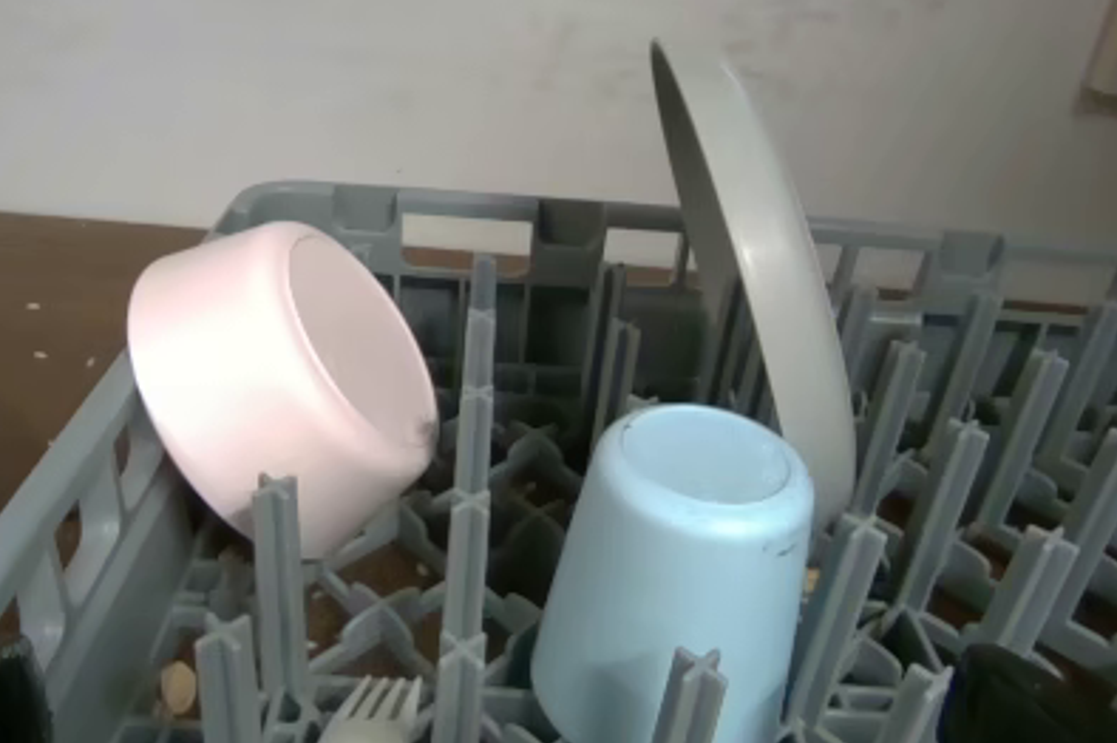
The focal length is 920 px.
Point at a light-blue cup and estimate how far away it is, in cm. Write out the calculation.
Pixel: (681, 562)
Edge pixels: (558, 570), (794, 615)
Size in pixels = sqrt((794 - 558)^2 + (615 - 570)^2) = 240 px
Physical size ≈ 6.2 cm
Distance = focal length * physical size / size in pixels = 920 * 6.2 / 240 = 23.8 cm
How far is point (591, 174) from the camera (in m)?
0.603
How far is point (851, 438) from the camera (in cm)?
25.6
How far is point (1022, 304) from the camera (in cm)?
45.6
